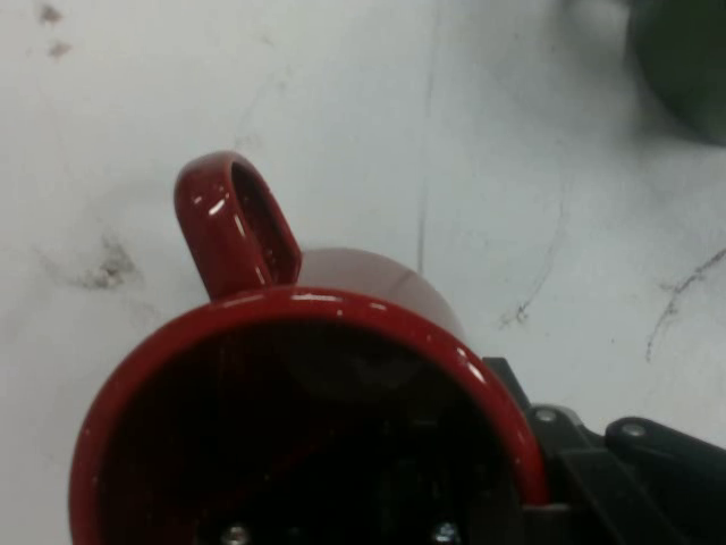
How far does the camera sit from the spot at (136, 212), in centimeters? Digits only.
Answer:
22.5
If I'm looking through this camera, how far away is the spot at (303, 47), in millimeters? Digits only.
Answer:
218
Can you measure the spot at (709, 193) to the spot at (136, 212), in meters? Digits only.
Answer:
0.182
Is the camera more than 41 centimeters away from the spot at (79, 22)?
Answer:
no
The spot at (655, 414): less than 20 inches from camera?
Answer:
yes
